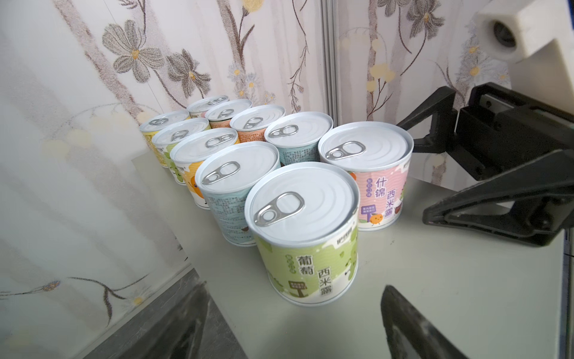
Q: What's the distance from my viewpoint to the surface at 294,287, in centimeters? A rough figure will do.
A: Depth: 13 centimeters.
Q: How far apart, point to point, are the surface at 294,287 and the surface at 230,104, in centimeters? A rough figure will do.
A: Looks like 29 centimeters.
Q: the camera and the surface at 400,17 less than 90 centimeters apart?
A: yes
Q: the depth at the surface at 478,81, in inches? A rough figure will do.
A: I'd estimate 21 inches.
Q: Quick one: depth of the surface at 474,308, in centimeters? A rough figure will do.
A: 12 centimeters from the camera.
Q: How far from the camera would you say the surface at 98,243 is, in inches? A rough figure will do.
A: That's 18 inches.
